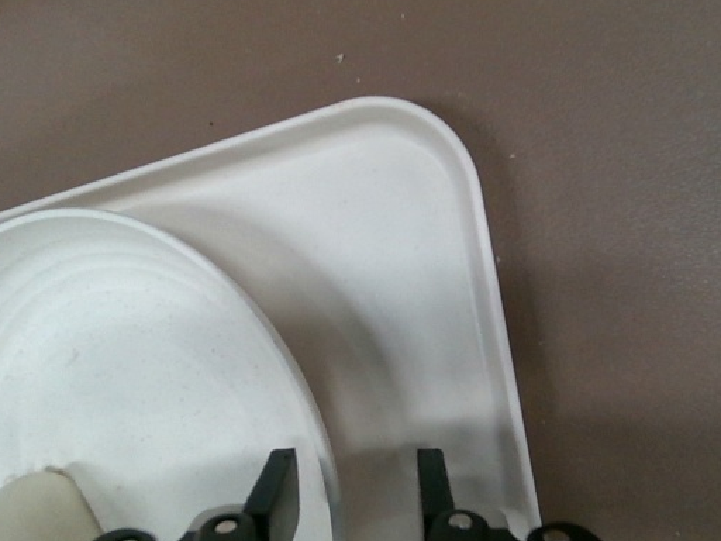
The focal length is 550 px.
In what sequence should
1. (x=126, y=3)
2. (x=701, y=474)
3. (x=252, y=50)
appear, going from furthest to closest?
(x=126, y=3) → (x=252, y=50) → (x=701, y=474)

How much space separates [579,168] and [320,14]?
0.096 metres

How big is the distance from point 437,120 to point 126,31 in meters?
0.132

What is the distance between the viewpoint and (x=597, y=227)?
147 millimetres

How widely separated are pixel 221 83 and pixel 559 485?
0.556 feet

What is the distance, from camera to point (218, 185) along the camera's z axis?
0.618ft

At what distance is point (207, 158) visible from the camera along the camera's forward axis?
0.596 ft

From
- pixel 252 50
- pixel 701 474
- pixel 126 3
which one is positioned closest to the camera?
pixel 701 474

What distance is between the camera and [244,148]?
0.177 m

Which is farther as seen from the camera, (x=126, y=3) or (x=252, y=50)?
(x=126, y=3)

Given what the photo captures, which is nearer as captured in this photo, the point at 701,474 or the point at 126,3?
the point at 701,474

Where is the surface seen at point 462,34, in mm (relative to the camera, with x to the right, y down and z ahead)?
(30, -70, 161)

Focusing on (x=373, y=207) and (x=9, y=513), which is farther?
(x=9, y=513)

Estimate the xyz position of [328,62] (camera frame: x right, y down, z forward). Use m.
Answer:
(-0.010, -0.067, 0.177)

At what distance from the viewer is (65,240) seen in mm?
197

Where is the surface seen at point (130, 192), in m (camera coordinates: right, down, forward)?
(-0.082, -0.028, 0.199)

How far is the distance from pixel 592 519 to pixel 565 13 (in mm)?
142

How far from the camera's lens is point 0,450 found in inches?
8.94

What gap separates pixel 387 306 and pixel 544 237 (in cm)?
5.0

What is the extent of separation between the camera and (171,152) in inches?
7.92

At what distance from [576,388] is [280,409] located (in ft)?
0.305

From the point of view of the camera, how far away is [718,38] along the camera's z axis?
13.6 cm

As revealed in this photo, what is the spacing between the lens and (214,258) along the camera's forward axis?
189 millimetres
